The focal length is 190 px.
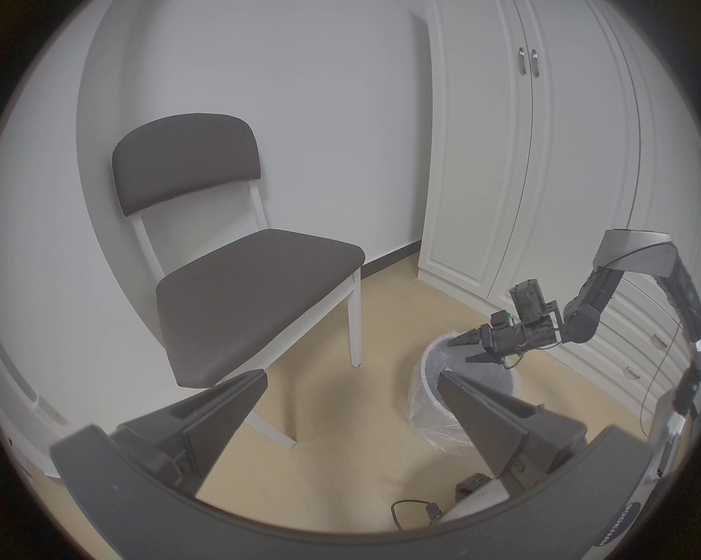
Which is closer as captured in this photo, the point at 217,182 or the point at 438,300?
the point at 217,182

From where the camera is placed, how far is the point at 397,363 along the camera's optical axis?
62.8cm

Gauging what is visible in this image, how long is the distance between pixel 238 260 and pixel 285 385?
444mm

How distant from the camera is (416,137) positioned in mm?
873

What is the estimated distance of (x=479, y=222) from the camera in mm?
653

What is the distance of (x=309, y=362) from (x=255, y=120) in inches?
32.77

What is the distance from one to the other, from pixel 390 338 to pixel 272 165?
769mm

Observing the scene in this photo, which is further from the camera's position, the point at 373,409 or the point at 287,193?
the point at 287,193

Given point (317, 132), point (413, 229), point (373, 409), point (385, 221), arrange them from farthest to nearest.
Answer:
point (413, 229) > point (385, 221) > point (317, 132) > point (373, 409)

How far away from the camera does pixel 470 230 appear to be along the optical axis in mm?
702

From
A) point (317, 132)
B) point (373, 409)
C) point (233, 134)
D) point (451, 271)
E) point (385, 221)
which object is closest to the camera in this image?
point (233, 134)

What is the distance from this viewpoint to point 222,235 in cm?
52.8

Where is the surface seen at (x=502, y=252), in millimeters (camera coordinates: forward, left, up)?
(619, -608, 109)

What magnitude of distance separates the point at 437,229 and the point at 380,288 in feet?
1.38

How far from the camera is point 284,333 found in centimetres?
27.1

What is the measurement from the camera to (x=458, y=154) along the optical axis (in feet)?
1.97

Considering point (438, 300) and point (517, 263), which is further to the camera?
point (438, 300)

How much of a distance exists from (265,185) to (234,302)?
0.48 meters

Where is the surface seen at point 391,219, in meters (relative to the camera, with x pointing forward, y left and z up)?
(1.044, -0.241, 0.349)

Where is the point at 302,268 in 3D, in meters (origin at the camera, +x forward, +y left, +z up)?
(0.334, 0.086, 0.020)

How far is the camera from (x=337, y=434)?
1.436 feet

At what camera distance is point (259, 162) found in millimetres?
509

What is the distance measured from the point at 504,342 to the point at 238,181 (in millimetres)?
735
